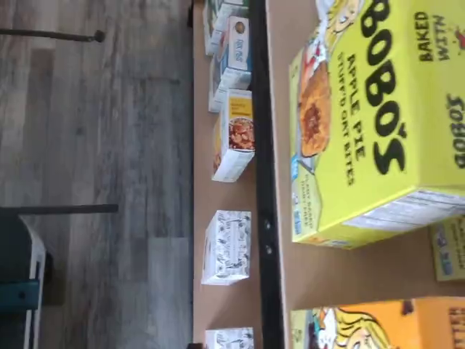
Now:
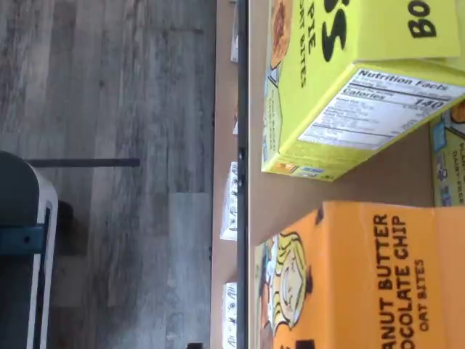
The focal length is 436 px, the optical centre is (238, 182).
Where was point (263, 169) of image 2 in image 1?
[294, 240]
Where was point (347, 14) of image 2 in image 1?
[405, 145]
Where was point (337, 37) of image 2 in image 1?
[394, 159]
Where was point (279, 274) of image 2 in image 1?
[343, 345]
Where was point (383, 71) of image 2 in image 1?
[437, 191]
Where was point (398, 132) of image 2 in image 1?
[427, 222]
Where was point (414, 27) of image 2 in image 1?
[459, 160]
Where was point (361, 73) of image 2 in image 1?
[419, 191]
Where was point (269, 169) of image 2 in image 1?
[301, 240]
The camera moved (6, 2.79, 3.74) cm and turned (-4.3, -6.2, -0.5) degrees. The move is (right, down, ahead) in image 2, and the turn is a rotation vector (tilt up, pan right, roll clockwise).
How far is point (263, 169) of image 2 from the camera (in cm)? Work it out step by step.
Same point in image 1: (294, 240)
Lens distortion: small
Without the rotation = (294, 240) rotated by (4.3, 6.2, 0.5) degrees = (342, 208)
Parallax in x = 342 - 263 = 79 px
Pixels from centre = 342 - 238 = 104 px
Depth = (focal length * move right - pixels from centre * move ahead) / parallax = (436 * 6 - 104 * 3.74) / 79 = (2616 - 388.96) / 79 = 2227.04 / 79 = 28.2 cm
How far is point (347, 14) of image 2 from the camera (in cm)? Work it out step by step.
Same point in image 1: (405, 145)
Lens distortion: small
Without the rotation = (405, 145) rotated by (4.3, 6.2, 0.5) degrees = (464, 111)
Parallax in x = 464 - 347 = 117 px
Pixels from centre = 464 - 238 = 226 px
Depth = (focal length * move right - pixels from centre * move ahead) / parallax = (436 * 6 - 226 * 3.74) / 117 = (2616 - 845.24) / 117 = 1770.76 / 117 = 15.1 cm
